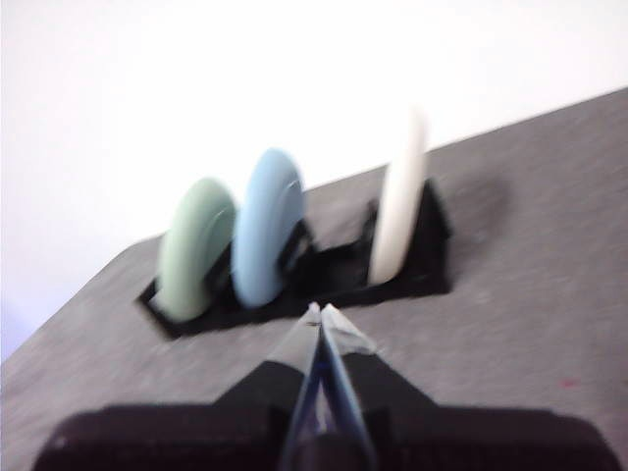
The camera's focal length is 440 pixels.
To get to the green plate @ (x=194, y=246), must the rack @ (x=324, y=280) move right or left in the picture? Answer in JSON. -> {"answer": "left"}
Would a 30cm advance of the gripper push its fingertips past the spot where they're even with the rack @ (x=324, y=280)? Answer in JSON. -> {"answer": false}
